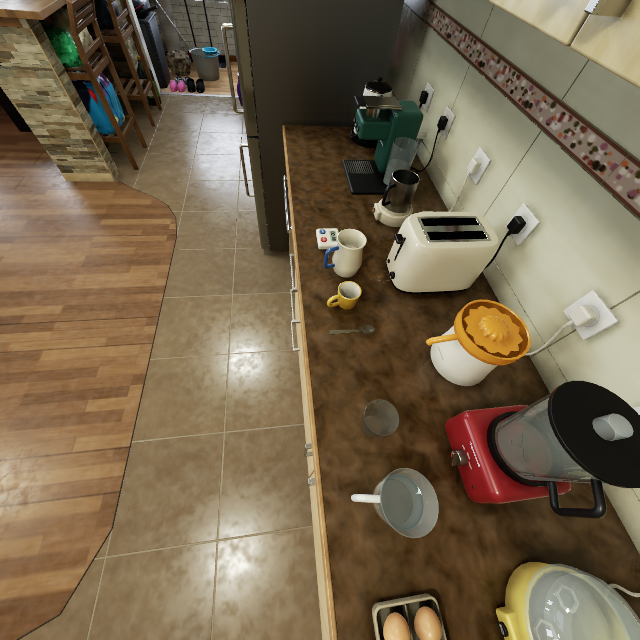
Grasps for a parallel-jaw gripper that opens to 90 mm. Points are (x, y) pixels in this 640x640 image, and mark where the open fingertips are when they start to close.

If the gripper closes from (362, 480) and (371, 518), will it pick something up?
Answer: Yes

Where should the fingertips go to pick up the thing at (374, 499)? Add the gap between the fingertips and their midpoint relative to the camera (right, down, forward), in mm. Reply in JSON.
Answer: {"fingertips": [[364, 488], [366, 509]], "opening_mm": 34, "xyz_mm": [85, 334, 526]}

